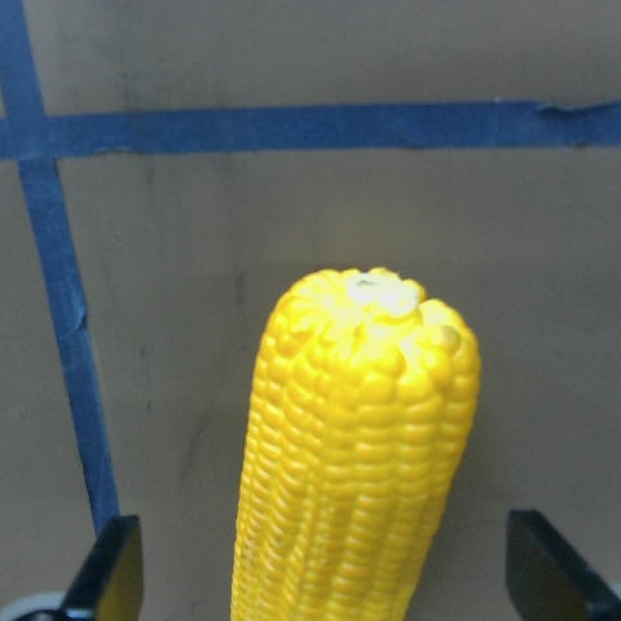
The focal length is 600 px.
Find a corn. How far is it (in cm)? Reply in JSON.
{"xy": [365, 382], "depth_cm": 11.7}
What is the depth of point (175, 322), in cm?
16.6
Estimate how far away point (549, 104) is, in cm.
13.4
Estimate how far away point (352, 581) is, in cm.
13.6
